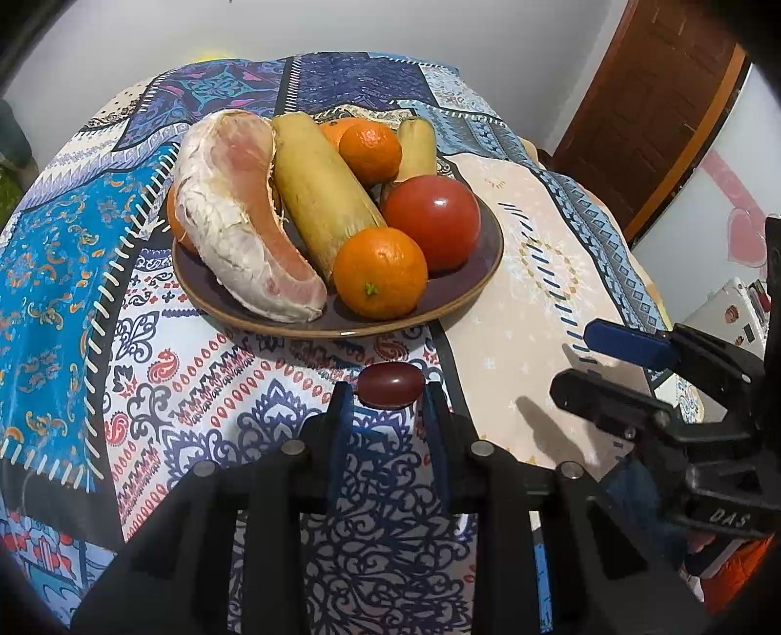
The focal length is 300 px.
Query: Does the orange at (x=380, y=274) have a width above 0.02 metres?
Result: Yes.
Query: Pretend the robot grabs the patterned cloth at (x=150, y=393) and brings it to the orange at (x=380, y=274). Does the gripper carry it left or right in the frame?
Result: Right.
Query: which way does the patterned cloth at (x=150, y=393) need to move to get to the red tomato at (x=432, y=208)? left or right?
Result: Right.
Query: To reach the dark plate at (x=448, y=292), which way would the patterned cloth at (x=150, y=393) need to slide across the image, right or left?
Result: Right.
